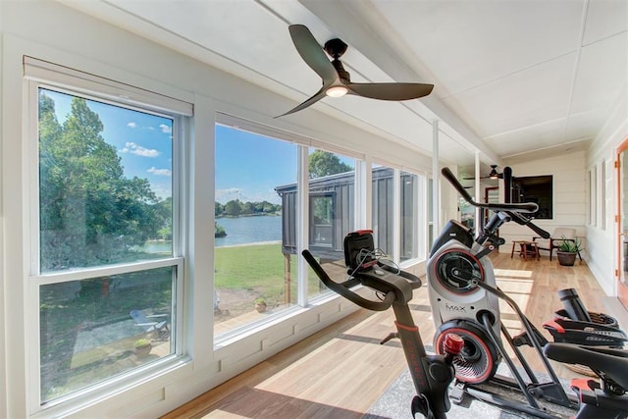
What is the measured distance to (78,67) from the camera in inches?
63.4

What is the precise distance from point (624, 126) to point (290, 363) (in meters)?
4.81

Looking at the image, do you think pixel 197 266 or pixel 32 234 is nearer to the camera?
pixel 32 234

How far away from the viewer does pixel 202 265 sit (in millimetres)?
2207

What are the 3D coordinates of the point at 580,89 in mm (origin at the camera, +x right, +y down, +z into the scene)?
(3102, -1394, 3443)

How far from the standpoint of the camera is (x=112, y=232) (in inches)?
73.5

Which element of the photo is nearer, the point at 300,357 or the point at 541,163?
the point at 300,357

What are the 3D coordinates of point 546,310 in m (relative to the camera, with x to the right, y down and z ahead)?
(2.93, 1.28, 3.73)

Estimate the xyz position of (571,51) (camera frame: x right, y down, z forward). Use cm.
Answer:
(216, -132, 248)

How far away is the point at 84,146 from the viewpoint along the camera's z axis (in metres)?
1.75

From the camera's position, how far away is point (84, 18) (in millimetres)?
1625

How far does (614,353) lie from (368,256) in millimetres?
1272

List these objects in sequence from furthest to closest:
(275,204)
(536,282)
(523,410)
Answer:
1. (536,282)
2. (275,204)
3. (523,410)

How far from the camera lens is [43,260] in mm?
1593

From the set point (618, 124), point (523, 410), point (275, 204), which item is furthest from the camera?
point (618, 124)

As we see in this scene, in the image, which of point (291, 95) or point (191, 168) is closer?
point (191, 168)

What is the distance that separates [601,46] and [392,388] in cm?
329

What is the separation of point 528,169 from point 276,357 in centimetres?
891

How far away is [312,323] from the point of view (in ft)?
10.5

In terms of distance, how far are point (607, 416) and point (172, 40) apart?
9.01ft

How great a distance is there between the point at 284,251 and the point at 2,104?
2.32m

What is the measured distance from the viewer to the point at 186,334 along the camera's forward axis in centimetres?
216

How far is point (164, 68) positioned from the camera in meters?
1.97
